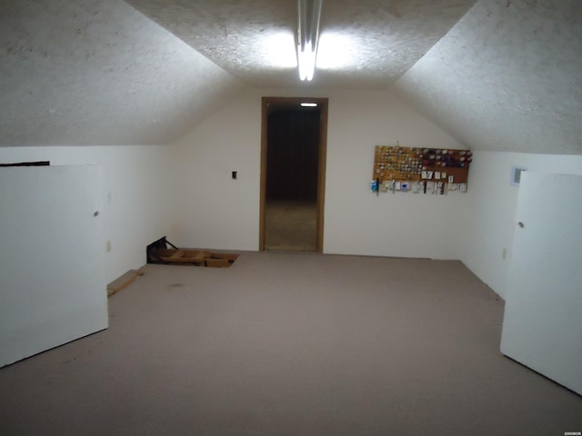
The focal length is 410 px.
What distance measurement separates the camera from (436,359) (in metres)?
2.99

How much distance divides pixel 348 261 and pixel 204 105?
270cm

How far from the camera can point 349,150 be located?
5590 mm

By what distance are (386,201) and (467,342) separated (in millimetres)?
2673

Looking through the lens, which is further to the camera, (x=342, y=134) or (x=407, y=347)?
(x=342, y=134)

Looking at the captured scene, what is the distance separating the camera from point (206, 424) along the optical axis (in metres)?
2.22

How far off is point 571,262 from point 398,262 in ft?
9.46

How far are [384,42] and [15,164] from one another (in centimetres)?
278

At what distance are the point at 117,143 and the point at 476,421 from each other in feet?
13.0

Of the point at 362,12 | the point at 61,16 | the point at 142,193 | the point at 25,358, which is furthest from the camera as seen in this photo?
the point at 142,193

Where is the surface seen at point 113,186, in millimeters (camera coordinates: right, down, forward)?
(-1838, -324, 4258)

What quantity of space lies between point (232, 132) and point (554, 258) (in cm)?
416

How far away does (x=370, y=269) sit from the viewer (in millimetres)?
5141

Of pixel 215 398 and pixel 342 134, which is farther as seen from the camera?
pixel 342 134

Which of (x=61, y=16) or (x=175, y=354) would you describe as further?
(x=175, y=354)

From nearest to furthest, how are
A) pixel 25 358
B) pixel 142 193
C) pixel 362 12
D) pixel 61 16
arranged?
pixel 61 16
pixel 362 12
pixel 25 358
pixel 142 193

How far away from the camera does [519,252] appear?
9.75ft

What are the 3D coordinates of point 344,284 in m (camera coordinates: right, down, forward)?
(0.59, 0.74, 4.55)

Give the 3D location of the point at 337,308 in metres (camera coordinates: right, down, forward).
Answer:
(0.44, 0.85, 3.87)

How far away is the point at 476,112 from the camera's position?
3.79 m

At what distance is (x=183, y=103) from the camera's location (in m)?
4.39

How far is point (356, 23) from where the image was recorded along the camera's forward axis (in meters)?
2.59

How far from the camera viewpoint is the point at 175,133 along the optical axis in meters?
5.32
